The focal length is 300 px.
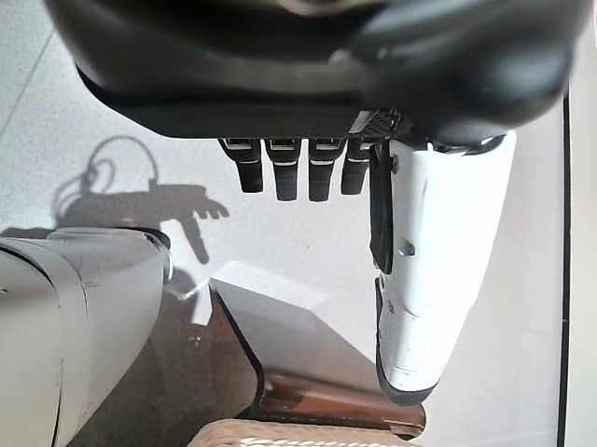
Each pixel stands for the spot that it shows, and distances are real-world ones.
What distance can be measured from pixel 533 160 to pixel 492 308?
0.682 meters

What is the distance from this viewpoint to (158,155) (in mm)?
581

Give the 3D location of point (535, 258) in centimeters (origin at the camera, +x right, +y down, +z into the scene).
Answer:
(97.8, 17.3, 127.9)

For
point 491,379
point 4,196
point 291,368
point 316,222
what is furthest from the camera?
point 491,379

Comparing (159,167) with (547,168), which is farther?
(547,168)

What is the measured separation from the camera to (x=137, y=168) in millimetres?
561

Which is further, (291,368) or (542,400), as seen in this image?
(542,400)

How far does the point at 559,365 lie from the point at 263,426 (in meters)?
1.613

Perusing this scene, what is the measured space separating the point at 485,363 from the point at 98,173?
1.326m

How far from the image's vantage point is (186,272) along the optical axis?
1.936 ft

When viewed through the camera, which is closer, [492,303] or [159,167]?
[159,167]

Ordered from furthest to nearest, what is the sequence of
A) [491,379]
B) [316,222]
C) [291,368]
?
[491,379] > [316,222] > [291,368]

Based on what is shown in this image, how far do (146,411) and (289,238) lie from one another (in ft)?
1.392

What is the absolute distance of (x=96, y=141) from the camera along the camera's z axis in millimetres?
530

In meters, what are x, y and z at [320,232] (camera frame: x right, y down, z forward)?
(0.037, 0.037, 0.779)

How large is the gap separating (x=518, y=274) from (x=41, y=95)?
5.094 feet

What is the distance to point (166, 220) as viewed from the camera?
0.581 meters

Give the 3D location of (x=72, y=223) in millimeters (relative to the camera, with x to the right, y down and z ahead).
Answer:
(-391, 8, 503)

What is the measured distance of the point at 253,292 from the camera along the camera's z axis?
26.12 inches

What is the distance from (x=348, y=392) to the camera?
343 millimetres

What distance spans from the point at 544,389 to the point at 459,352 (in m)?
0.558

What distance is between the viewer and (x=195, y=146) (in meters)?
0.620

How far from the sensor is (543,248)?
4.282 feet
